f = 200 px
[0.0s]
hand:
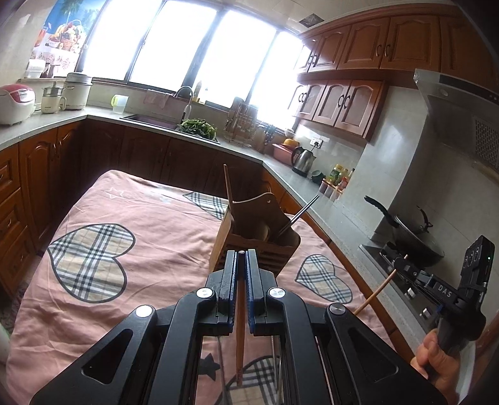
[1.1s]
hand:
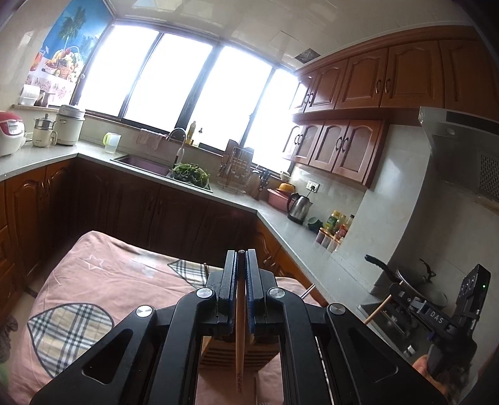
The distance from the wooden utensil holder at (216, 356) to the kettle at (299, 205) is 1.42 meters.
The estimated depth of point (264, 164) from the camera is 2.14 meters.
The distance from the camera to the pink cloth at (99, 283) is 0.33 meters.
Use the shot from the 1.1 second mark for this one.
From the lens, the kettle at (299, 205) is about 1.58 meters away.
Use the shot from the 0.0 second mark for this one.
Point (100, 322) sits 0.18 meters from the camera.
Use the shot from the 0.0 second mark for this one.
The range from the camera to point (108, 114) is 1.10 meters.
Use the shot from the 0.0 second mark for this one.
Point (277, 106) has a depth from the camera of 2.03 meters.
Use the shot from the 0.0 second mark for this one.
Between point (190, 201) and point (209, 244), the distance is 0.20 meters.
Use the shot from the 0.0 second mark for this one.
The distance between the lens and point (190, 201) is 0.60 meters.
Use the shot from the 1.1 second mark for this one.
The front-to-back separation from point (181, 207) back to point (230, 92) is 0.54 meters.
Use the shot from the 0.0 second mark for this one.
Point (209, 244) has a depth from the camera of 0.46 meters.
